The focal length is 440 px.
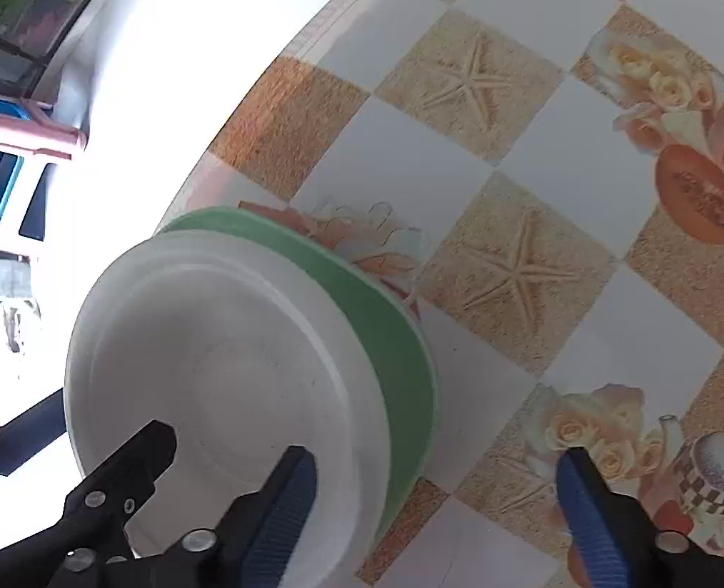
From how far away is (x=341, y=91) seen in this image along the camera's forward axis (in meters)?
0.182

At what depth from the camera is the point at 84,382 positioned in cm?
14.7

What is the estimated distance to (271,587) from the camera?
0.080 m

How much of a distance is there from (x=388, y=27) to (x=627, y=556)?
21.3 cm

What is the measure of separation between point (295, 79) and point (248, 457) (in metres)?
0.167

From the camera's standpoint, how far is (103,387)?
0.152 meters

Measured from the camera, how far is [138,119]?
3.212ft

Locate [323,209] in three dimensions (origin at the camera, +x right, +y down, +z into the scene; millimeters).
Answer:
(-16, -35, 182)

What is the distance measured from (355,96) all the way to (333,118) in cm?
1.4

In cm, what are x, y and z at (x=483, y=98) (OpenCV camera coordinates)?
(4.8, -8.3, 16.8)

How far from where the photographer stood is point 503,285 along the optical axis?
165 millimetres

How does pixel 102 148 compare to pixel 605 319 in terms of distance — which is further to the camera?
pixel 102 148

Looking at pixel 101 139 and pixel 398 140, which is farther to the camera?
pixel 101 139

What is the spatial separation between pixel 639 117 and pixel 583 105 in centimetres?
2.6

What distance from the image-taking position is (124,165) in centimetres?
98.5

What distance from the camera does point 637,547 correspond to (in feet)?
0.204

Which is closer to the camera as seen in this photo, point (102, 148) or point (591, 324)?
point (591, 324)

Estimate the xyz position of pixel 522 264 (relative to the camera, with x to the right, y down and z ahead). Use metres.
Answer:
(0.062, -0.012, 0.164)

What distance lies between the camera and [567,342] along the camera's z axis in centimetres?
15.9

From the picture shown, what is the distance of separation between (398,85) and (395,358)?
115 mm

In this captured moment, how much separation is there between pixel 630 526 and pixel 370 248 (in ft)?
0.447
